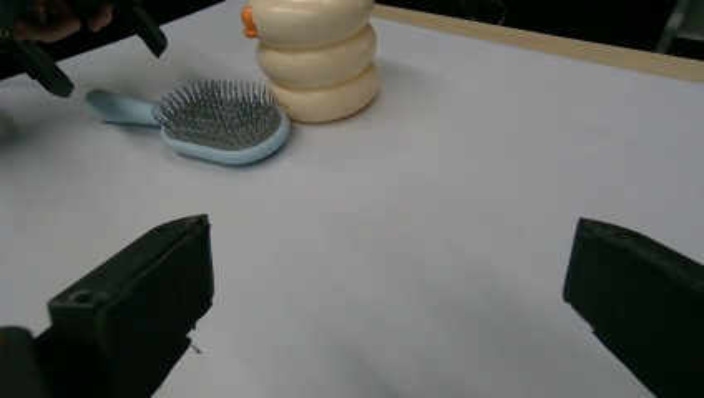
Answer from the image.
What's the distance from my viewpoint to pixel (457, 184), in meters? 0.245
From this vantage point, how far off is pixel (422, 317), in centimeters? 18.0
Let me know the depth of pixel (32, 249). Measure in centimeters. 24.9
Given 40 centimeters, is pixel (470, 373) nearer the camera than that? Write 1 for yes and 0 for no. 1
